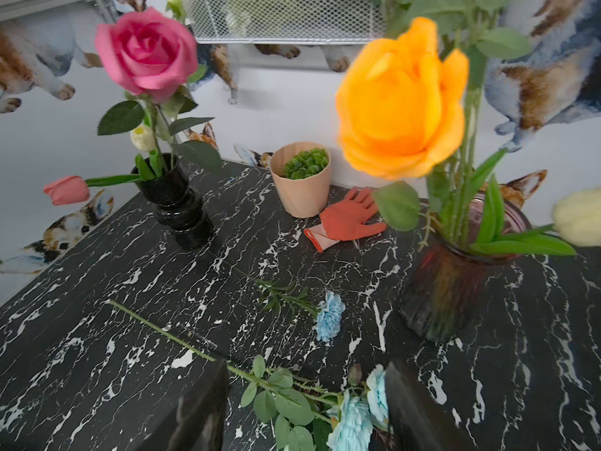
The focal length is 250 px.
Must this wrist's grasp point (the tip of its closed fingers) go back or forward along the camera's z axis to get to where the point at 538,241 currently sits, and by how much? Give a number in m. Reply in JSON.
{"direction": "forward", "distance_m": 0.118}

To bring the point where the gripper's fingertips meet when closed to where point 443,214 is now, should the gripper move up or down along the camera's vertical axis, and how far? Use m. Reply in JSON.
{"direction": "up", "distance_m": 0.063}

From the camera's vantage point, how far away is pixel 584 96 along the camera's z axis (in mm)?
372

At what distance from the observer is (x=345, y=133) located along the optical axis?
158 millimetres

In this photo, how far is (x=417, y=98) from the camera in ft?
0.427

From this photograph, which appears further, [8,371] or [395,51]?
[8,371]

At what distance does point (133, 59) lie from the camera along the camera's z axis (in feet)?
0.549

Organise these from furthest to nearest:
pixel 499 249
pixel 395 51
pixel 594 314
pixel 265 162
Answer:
pixel 265 162, pixel 594 314, pixel 499 249, pixel 395 51

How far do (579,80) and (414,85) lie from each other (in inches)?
17.51

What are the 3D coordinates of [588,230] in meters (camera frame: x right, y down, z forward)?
(0.184, 0.003, 0.156)

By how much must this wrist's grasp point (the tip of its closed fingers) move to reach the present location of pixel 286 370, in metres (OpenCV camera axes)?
(-0.024, 0.145, 0.271)

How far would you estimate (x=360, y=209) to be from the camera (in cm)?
57.0

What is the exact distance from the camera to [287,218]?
2.008 feet

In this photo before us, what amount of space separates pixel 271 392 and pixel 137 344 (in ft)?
0.920

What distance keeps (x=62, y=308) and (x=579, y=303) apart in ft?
3.169

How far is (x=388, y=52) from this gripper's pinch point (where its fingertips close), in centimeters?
15.4

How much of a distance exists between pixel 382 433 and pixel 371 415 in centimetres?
4.0

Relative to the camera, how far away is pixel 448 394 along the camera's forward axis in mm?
349

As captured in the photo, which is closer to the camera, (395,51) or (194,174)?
(395,51)

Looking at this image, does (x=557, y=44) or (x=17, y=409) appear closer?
(x=557, y=44)

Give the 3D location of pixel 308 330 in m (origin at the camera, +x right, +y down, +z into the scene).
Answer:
(0.014, 0.169, 0.434)

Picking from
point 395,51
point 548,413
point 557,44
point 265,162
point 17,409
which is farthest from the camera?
point 265,162

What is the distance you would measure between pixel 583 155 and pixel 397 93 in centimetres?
51.4

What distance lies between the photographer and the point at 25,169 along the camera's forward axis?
604 mm

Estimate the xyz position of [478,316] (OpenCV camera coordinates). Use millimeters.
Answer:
(296, 141, 409)

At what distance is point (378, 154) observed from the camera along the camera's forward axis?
0.475 feet

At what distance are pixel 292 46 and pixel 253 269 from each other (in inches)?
17.24
